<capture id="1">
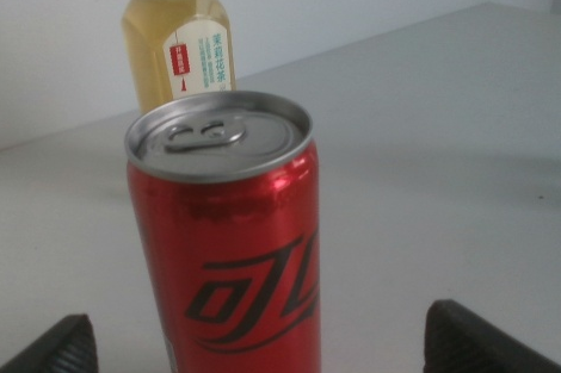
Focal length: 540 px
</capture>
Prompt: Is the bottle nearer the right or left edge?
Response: left

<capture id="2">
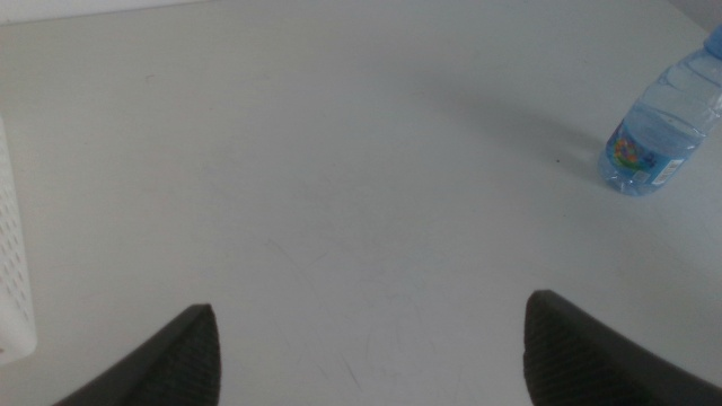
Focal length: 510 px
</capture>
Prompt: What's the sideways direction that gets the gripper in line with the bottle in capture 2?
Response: right

